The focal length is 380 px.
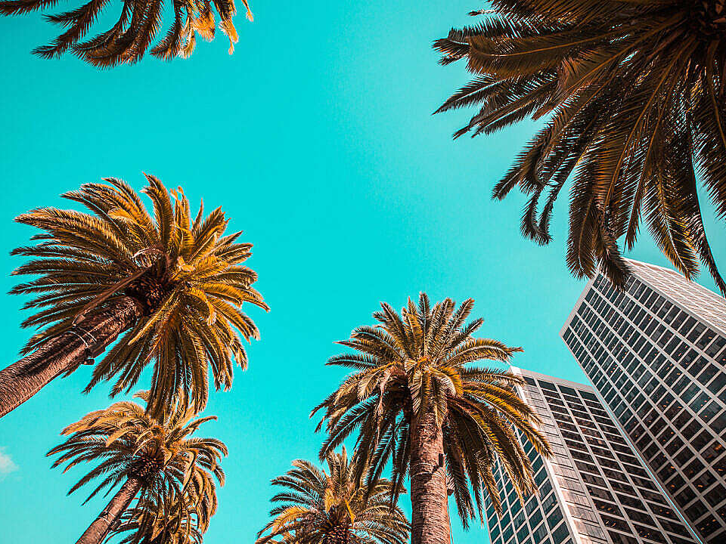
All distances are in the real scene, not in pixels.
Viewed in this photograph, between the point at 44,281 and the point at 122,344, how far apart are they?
2.79m

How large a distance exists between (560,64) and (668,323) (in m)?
91.4

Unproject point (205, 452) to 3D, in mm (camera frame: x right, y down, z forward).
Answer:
(-7960, 9088, 18697)

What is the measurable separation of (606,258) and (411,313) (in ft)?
21.1

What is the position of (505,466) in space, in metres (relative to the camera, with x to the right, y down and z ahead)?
(4.31, 5.93, 11.70)

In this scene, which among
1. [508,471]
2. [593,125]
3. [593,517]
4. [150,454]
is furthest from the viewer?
[593,517]

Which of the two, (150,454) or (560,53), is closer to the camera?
(560,53)

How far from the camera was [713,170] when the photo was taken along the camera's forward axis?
734 cm

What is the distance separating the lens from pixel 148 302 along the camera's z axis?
10.8 m

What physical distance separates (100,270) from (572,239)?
12.6 metres

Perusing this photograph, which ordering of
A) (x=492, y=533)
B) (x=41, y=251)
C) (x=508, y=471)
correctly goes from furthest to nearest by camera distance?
(x=492, y=533), (x=508, y=471), (x=41, y=251)

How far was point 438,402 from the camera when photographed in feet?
34.4

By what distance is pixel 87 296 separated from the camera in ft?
36.0

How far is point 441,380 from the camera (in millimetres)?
10634

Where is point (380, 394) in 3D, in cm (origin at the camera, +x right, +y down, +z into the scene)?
(45, 322, 997)

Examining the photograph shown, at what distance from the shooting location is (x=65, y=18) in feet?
24.2

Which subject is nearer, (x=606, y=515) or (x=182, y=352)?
(x=182, y=352)

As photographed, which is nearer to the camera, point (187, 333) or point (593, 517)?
point (187, 333)

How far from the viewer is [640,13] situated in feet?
18.8

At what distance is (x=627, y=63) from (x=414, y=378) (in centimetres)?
854

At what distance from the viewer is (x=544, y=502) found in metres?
62.9

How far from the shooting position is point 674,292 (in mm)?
81646

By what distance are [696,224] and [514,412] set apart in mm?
6523
